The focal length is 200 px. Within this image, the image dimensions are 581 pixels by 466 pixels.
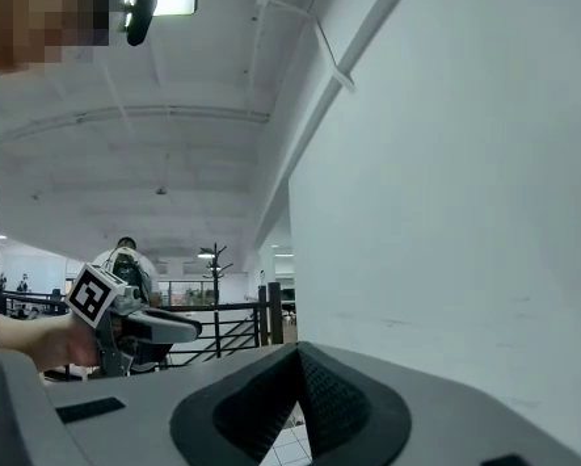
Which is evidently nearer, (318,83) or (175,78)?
(318,83)

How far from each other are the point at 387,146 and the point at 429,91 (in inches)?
8.66

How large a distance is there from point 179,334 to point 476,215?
58.4 cm

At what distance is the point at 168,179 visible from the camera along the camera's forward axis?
12.537 ft

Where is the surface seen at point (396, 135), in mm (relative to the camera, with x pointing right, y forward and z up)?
(337, 556, 317)

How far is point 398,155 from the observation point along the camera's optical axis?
55.6cm

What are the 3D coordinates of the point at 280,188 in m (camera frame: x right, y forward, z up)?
(-0.109, 2.007, 0.459)

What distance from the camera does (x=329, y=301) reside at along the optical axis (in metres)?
0.948

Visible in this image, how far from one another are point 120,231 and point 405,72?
641.6 cm

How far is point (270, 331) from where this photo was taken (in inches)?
98.14

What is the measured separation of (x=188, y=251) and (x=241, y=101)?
4125mm

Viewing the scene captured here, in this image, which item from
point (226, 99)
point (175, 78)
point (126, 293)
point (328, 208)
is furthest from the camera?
point (226, 99)

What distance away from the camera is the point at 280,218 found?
2.744m

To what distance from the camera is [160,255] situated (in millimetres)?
4930

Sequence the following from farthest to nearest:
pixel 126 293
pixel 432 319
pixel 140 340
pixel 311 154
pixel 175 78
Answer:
1. pixel 175 78
2. pixel 311 154
3. pixel 432 319
4. pixel 126 293
5. pixel 140 340

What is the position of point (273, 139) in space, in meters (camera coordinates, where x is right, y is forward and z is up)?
(-0.211, 2.288, 1.131)

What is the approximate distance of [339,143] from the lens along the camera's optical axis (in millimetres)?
929

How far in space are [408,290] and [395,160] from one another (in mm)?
402

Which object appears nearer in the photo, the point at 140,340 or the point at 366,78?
the point at 140,340

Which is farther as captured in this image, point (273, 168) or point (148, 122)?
point (148, 122)

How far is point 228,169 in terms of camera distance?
3.878m

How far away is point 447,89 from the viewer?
359mm

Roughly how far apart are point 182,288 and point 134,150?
324.1 centimetres
